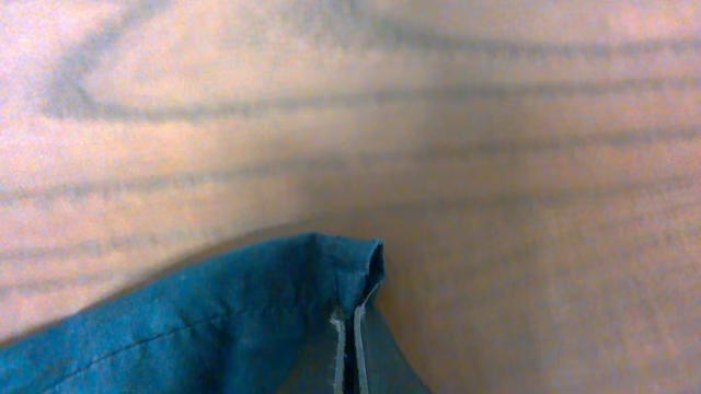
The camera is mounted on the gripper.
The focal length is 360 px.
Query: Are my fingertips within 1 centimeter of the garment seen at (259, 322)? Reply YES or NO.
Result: NO
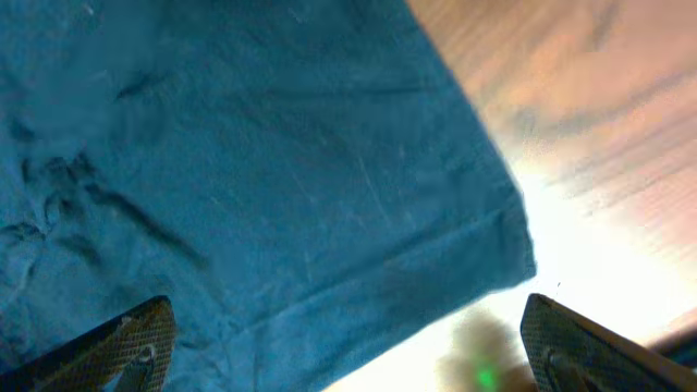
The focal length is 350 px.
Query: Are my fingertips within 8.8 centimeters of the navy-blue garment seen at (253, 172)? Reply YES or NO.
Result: NO
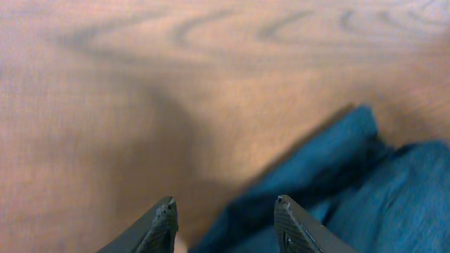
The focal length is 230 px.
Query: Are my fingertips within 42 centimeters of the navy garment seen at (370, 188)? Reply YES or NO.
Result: YES
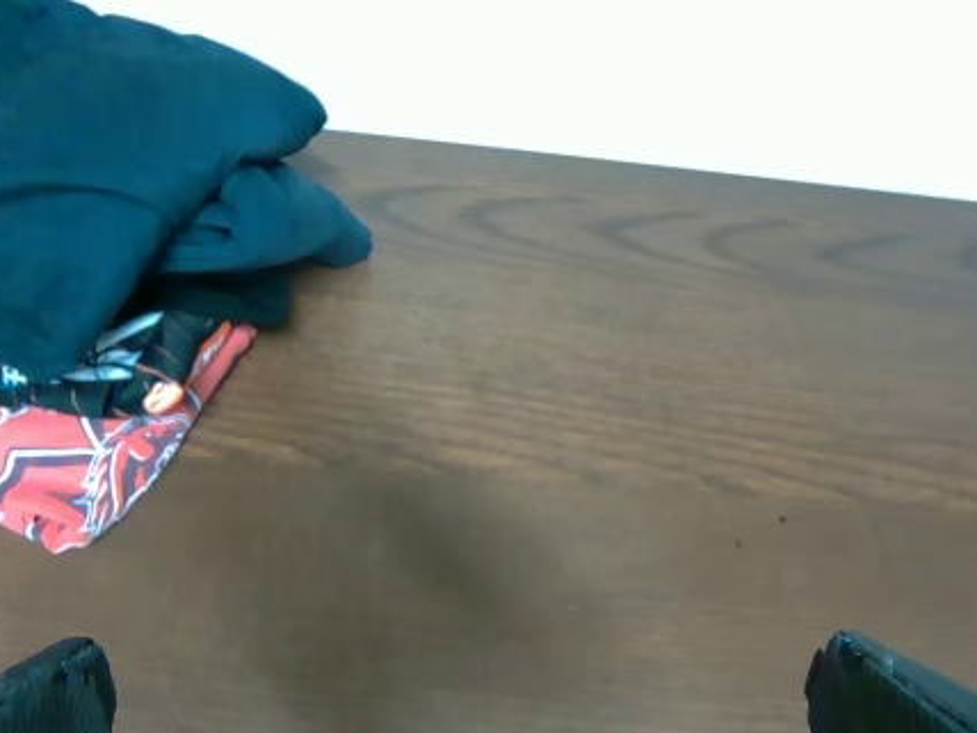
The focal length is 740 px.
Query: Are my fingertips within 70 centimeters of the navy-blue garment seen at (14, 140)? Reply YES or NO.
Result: YES
